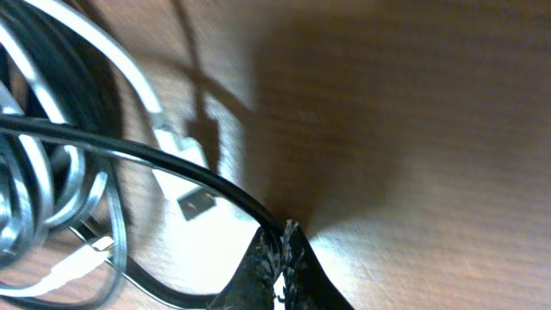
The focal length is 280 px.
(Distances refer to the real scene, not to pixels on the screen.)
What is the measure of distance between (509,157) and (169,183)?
0.101 metres

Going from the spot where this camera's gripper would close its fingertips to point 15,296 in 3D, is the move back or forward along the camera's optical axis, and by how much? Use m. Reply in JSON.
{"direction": "forward", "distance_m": 0.026}

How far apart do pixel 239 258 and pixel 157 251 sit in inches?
1.19

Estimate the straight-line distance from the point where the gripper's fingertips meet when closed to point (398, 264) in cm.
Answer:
4.3

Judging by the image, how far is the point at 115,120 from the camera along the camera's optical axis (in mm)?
86

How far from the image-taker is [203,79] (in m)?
0.081

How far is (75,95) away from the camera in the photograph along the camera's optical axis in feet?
0.262

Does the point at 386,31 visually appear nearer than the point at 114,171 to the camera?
Yes

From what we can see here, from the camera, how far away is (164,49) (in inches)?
3.13

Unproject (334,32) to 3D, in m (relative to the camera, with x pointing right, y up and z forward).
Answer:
(0.016, 0.032, 0.072)

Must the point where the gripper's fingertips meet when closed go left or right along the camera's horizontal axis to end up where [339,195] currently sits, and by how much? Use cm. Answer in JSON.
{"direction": "right", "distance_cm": 2.1}

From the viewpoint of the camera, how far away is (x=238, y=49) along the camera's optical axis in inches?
3.03

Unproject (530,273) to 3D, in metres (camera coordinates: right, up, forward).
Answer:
(0.083, -0.039, 0.090)

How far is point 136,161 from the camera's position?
0.077 m

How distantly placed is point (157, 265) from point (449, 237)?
102 mm

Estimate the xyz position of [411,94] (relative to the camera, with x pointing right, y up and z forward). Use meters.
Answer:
(0.037, 0.016, 0.075)

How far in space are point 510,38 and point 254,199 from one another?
0.262ft

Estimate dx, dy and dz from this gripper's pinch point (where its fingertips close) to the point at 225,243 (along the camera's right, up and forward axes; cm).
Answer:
(-1.6, 0.4, 0.2)

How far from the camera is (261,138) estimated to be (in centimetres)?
8.5

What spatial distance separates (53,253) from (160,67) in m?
0.085

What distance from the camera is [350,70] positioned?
0.075 metres

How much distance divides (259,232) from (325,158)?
1.22 inches

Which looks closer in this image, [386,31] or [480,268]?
[386,31]

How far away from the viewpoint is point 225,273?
3.99 inches
